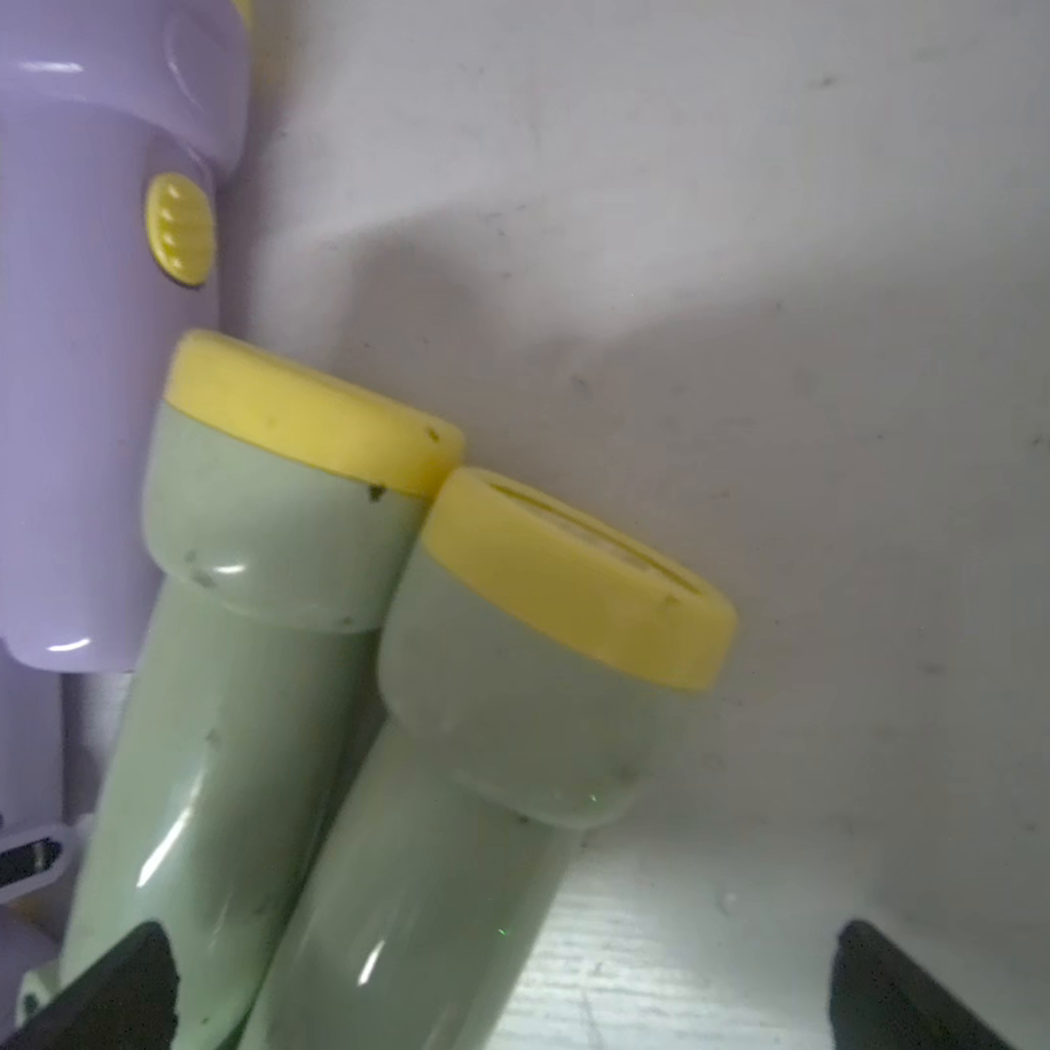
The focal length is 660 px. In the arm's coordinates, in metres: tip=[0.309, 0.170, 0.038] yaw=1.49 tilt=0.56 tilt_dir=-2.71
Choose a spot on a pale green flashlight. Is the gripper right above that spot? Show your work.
Pale green flashlight: pixel (517, 693)
Where the gripper would land: (507, 957)
Error right in the picture ≈ 0.006 m
Error up in the picture ≈ 0.039 m
Picture right, in the arm's axes = (cos(yaw), sin(yaw)) = (cos(1.49), sin(1.49)) = (0.081, 0.997)
Picture up, in the arm's axes = (-sin(yaw), cos(yaw)) = (-0.997, 0.081)
Move = error right × picture right + error up × picture up = 0.006 × (0.081, 0.997) + 0.039 × (-0.997, 0.081) = (-0.038, 0.009) m
Target = tip + move = (0.309, 0.170) + (-0.038, 0.009) = (0.271, 0.179) m
Distance to move = √((-0.038)² + 0.009²) = 0.039 m
Lined up (within 0.02 m)? 0.039 ≥ 0.02, so no
